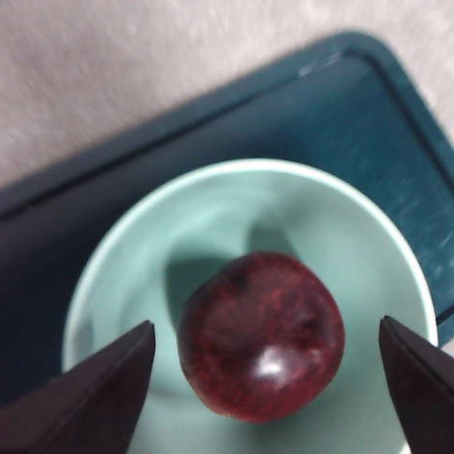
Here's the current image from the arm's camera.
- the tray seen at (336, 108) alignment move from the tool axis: Right: 34 mm, up: 51 mm
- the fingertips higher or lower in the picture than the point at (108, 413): Higher
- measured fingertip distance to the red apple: 16 mm
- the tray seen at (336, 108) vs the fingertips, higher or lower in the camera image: Higher
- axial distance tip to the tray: 129 mm
